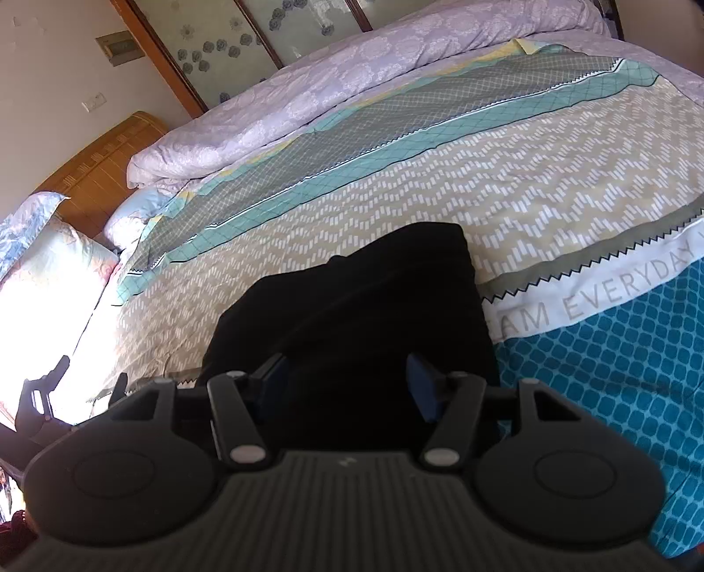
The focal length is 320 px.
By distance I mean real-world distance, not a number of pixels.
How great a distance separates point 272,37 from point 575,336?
2361mm

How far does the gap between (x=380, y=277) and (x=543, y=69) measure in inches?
23.52

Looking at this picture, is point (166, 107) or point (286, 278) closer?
point (286, 278)

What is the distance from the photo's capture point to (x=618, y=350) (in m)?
0.152

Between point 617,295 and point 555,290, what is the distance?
0.167 feet

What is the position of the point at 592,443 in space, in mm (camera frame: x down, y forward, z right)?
(34, 49, 53)

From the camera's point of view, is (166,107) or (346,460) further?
(166,107)

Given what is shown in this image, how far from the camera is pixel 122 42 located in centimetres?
142.8

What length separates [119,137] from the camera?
1.350m

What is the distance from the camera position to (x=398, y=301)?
0.201 metres

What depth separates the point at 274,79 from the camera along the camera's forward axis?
3.979 ft

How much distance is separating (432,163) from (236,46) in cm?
214.8

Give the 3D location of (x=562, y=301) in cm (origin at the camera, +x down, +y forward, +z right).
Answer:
(1.2, 19.6, 15.5)

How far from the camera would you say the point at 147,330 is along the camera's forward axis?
48.5 cm

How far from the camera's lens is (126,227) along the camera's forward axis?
37.20 inches

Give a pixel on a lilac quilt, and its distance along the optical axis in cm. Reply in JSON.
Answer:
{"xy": [335, 79], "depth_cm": 87.5}

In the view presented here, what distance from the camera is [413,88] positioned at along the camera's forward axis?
62.9 centimetres

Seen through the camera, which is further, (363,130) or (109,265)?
(109,265)
